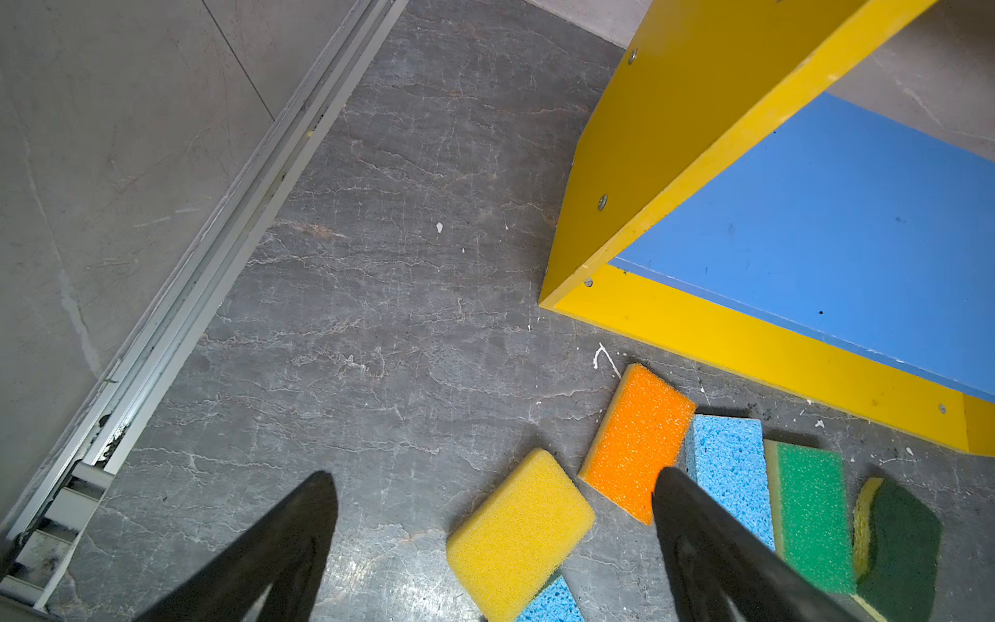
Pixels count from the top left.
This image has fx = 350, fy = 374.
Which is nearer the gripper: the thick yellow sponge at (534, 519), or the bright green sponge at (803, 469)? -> the thick yellow sponge
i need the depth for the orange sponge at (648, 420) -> 32.8 centimetres
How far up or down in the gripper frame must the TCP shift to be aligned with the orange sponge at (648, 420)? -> down 15.7 centimetres
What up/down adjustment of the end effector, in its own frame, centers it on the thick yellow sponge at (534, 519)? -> down 19.6 centimetres
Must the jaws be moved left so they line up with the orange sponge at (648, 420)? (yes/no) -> no
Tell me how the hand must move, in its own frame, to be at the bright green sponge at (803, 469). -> right 30.1 centimetres; down 20.6 centimetres; forward 16.6 centimetres
